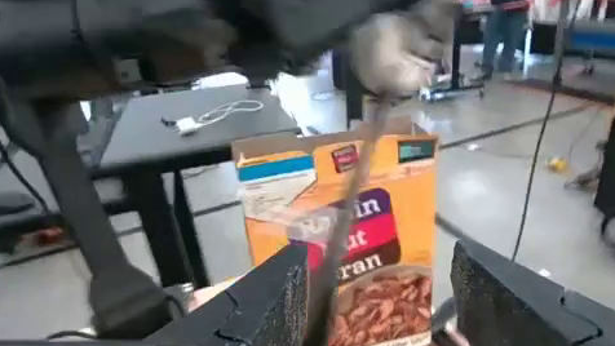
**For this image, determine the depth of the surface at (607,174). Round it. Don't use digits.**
two hundred four centimetres

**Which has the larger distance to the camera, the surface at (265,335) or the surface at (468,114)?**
the surface at (468,114)

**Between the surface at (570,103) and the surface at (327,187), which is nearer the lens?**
the surface at (327,187)

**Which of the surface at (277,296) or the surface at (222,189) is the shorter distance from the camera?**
the surface at (277,296)

